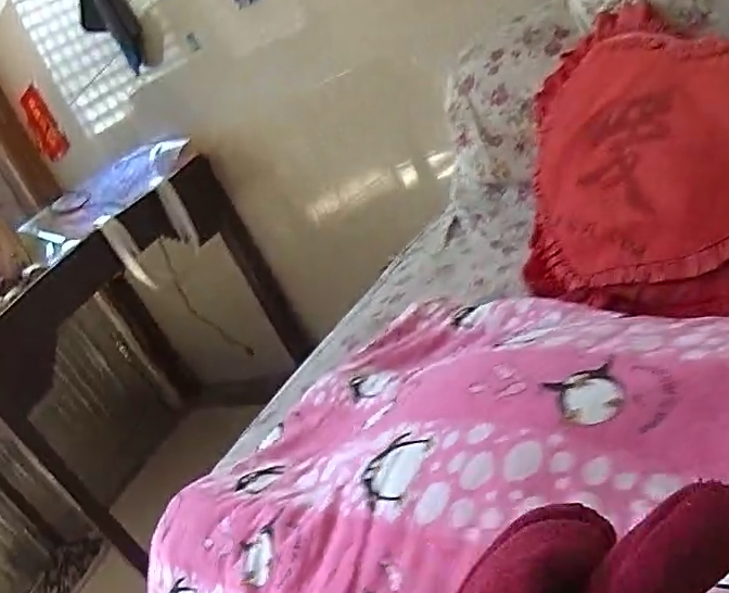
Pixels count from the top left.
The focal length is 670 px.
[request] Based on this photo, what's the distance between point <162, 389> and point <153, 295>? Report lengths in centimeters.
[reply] about 40.3 centimeters
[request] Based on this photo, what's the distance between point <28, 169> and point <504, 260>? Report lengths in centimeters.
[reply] about 206.4 centimeters
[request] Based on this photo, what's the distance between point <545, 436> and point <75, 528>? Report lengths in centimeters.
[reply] about 219.0 centimeters
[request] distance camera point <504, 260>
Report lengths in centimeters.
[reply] about 82.6 centimeters
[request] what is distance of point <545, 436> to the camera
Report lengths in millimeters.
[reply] about 332 millimeters
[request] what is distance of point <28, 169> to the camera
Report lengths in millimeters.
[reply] about 2244 millimeters
